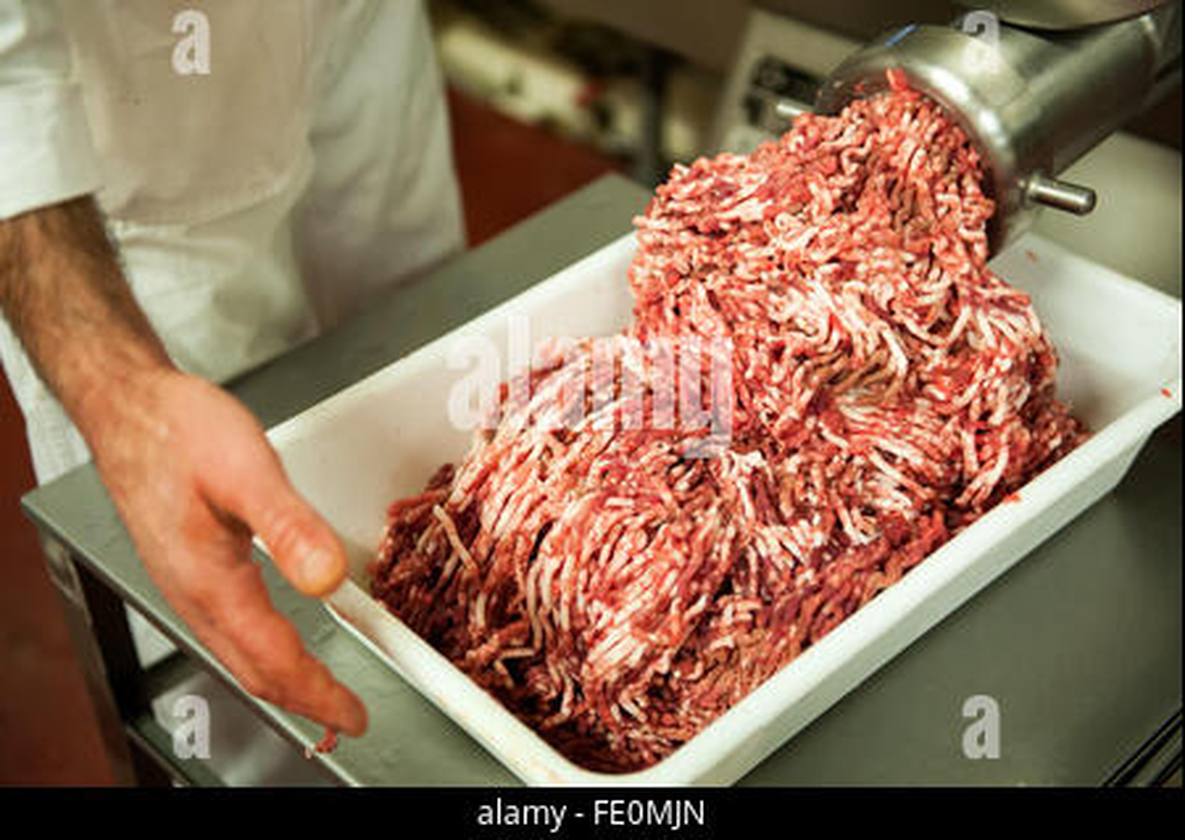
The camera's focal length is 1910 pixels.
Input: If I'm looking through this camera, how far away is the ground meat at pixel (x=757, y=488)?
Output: I'd estimate 91.8 centimeters.
